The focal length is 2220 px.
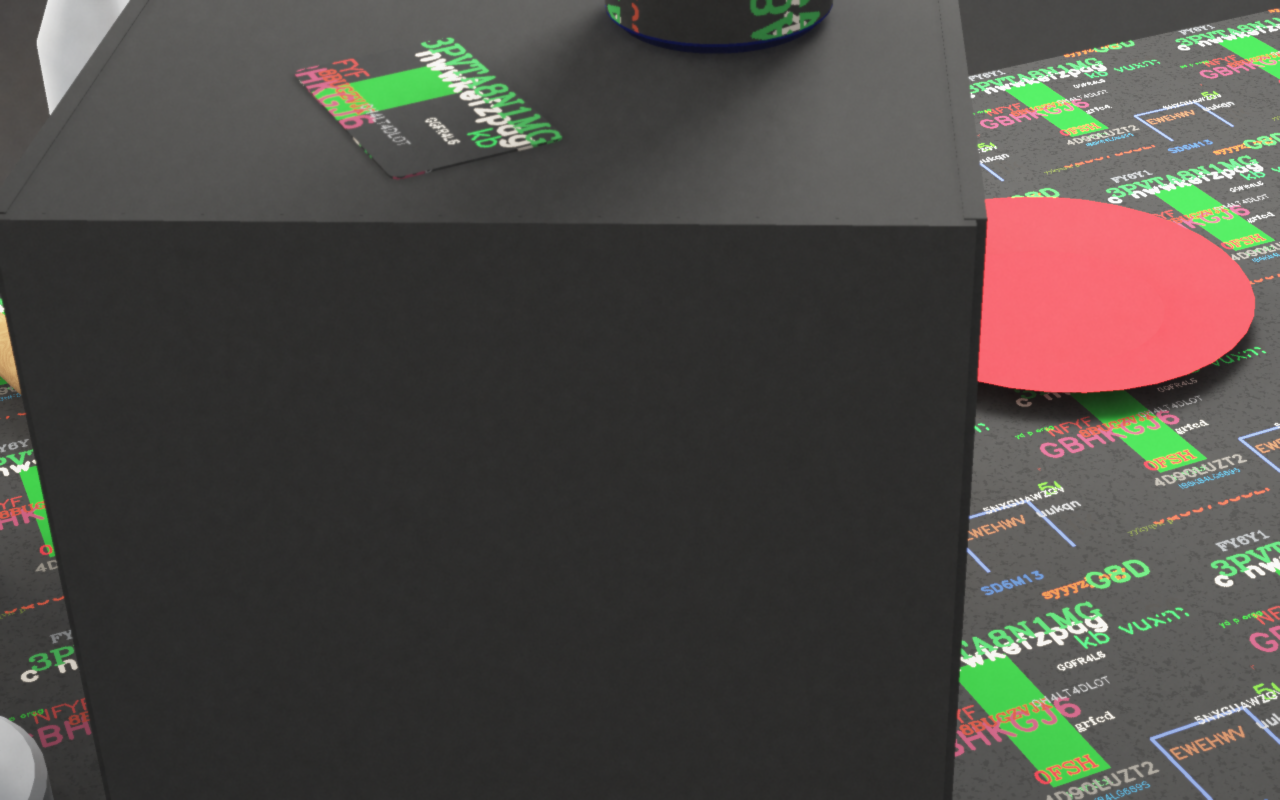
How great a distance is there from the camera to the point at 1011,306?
1196 mm

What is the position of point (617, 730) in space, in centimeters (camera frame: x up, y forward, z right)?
(-10.4, 69.5, -0.7)

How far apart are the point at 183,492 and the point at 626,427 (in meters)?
0.14

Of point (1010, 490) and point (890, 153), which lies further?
point (1010, 490)

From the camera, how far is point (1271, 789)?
0.88 metres

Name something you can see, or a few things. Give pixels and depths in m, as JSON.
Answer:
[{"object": "plate", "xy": [1102, 297], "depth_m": 1.201}]

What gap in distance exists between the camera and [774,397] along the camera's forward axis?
0.62 meters

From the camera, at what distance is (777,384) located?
2.044 feet

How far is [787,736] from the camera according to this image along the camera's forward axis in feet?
2.27

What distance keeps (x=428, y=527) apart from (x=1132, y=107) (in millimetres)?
873

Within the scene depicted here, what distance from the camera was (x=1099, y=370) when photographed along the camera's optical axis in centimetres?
112.5

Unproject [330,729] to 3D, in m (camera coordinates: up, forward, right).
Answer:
(-0.105, 0.703, -0.098)

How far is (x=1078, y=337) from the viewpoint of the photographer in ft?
3.83

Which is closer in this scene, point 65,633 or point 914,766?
point 914,766

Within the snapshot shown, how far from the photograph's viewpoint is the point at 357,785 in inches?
28.15

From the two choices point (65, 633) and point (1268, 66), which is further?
point (1268, 66)

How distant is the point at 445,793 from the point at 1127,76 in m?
0.90

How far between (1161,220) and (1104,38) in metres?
1.91
